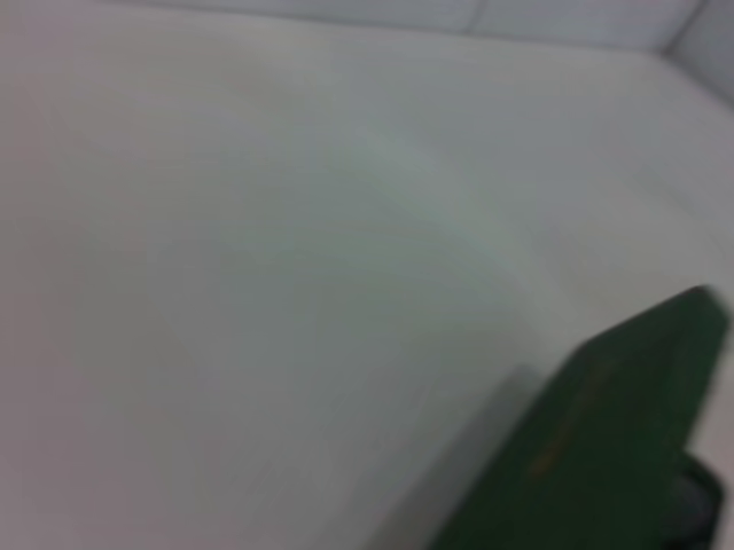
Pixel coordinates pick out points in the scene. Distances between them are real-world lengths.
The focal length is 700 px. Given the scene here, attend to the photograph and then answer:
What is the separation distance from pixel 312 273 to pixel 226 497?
111 millimetres

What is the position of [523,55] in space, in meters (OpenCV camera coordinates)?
(0.142, -0.193, 0.609)

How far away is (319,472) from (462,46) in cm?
43.0

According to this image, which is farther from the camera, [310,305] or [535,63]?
[535,63]

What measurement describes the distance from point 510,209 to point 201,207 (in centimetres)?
19.1

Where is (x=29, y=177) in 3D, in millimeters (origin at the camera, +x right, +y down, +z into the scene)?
(-125, -38, 267)

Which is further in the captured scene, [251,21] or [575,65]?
[575,65]

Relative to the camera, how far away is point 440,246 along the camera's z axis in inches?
13.72

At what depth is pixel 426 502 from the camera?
23.5cm

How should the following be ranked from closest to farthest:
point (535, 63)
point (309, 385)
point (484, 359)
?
point (309, 385)
point (484, 359)
point (535, 63)

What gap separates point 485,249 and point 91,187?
193mm

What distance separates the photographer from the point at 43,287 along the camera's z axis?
0.234 m

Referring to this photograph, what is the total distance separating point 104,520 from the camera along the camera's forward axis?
0.188 meters

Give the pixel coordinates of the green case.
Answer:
[609, 458]

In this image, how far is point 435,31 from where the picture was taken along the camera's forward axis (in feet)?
1.835

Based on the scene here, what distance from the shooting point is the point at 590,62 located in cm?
67.6

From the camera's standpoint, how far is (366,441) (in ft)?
0.798

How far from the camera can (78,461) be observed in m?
0.197
